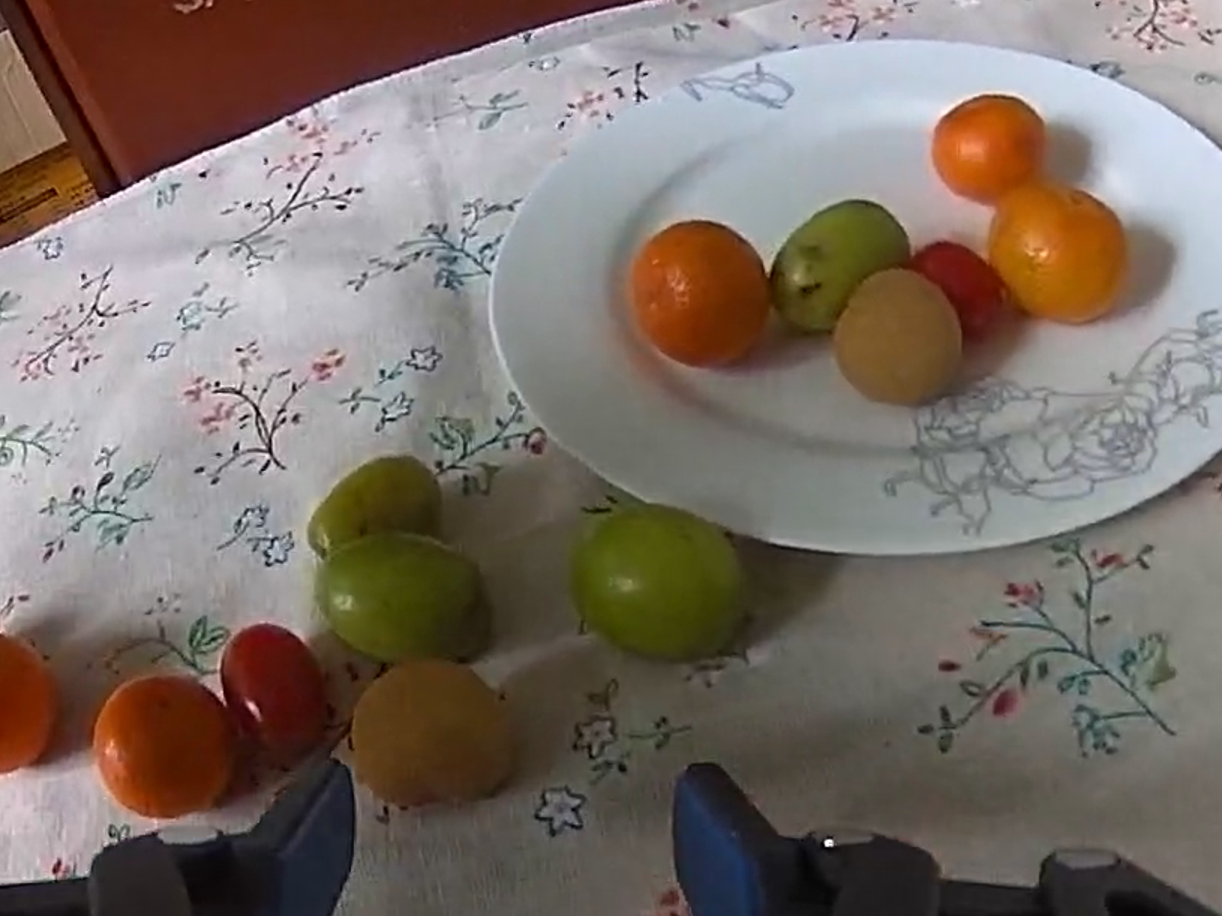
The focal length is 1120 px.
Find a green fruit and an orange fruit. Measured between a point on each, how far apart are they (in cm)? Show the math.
Green fruit: pixel (660, 588), depth ≈ 19.9 cm
Orange fruit: pixel (702, 297), depth ≈ 24.1 cm
Offset across the image ≈ 6.3 cm
Depth offset = 24.1 - 19.9 = 4.2 cm
Distance = sqrt(offset across the image^2 + depth offset^2) = sqrt(6.3^2 + 4.2^2) = 7.6 cm
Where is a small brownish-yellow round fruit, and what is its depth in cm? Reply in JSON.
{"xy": [894, 338], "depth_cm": 22.3}
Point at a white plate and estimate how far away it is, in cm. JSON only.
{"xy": [1077, 426], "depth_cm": 21.1}
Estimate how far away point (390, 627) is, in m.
0.218
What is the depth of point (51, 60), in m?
0.380
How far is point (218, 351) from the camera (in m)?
0.333
